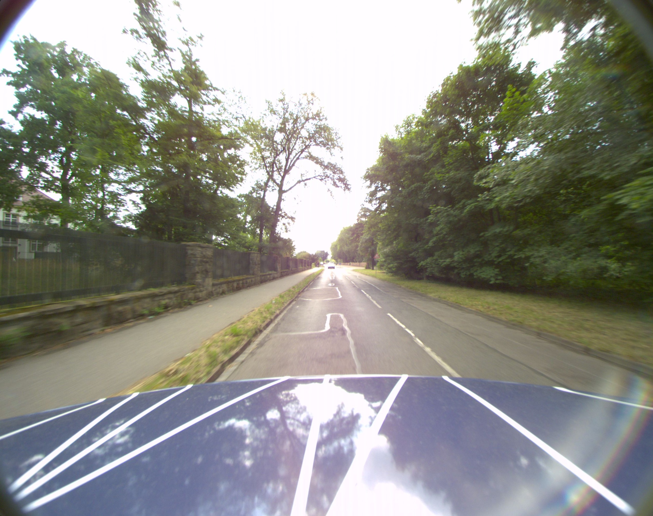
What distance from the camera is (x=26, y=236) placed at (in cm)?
363

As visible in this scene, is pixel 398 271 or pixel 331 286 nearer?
pixel 331 286

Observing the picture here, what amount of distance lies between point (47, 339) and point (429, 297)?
13.0m

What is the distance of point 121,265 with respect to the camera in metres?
5.30

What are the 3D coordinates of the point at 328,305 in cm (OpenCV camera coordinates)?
(4, 184, 927)

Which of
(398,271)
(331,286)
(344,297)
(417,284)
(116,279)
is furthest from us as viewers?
(398,271)

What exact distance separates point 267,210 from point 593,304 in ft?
90.6

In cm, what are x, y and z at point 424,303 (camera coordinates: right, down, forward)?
(456, 201, 1079)

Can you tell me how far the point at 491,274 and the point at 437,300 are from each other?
2849 millimetres

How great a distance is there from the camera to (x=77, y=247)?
172 inches

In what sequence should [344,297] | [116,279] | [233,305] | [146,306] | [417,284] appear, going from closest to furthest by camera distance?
[116,279], [146,306], [233,305], [344,297], [417,284]

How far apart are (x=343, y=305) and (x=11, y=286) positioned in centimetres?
810

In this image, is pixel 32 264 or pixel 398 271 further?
pixel 398 271

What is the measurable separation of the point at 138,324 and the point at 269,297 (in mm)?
5565

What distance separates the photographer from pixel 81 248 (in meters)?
4.43

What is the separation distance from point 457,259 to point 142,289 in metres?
12.8

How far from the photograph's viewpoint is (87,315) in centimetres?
428

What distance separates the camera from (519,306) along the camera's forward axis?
8.73 meters

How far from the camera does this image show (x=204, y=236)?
39.2 ft

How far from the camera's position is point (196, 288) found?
7757 millimetres

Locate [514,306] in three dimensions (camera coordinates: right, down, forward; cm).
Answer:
(716, 175, 879)

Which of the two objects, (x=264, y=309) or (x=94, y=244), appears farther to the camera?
(x=264, y=309)

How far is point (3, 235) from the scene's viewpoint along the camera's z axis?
3362mm
